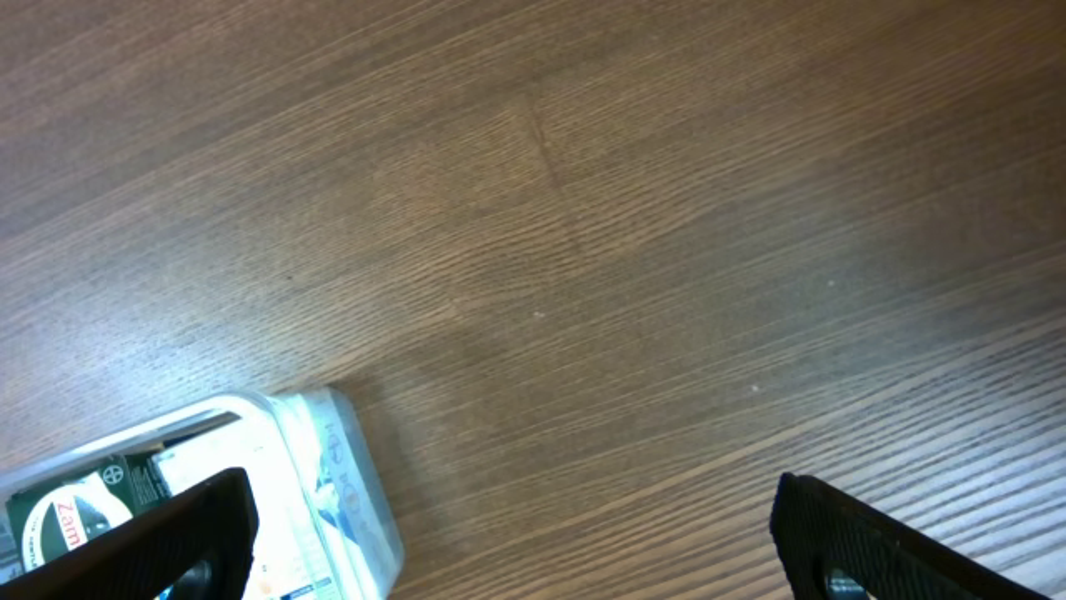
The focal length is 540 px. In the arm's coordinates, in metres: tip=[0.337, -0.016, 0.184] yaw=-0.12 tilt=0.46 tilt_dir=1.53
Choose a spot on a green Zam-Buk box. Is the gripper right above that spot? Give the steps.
Green Zam-Buk box: at (79, 505)
Where the gripper would land: (544, 375)
Error right in the image ≈ -0.209 m
Error up in the image ≈ -0.054 m
Image right, in the arm's axes = (cos(yaw), sin(yaw)) = (cos(-0.12), sin(-0.12)) = (0.993, -0.120)
Image up, in the arm's axes = (-sin(yaw), cos(yaw)) = (0.120, 0.993)
Move = error right × image right + error up × image up = -0.209 × (0.993, -0.120) + (-0.054) × (0.120, 0.993) = (-0.214, -0.029) m
Goal = tip + move = (0.337, -0.016) + (-0.214, -0.029) = (0.123, -0.045) m
Length of the move = √((-0.214)² + (-0.029)²) = 0.216 m
Lined up (within 0.02 m)? 0.216 ≥ 0.02, so no
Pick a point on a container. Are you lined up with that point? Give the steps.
Container: at (327, 550)
Where the gripper would land: (544, 375)
Error right in the image ≈ -0.100 m
Error up in the image ≈ -0.078 m
Image right, in the arm's axes = (cos(yaw), sin(yaw)) = (cos(-0.12), sin(-0.12)) = (0.993, -0.120)
Image up, in the arm's axes = (-sin(yaw), cos(yaw)) = (0.120, 0.993)
Move = error right × image right + error up × image up = -0.100 × (0.993, -0.120) + (-0.078) × (0.120, 0.993) = (-0.109, -0.065) m
Goal = tip + move = (0.337, -0.016) + (-0.109, -0.065) = (0.228, -0.081) m
Length of the move = √((-0.109)² + (-0.065)²) = 0.127 m
Lined up (within 0.02 m)? 0.127 ≥ 0.02, so no
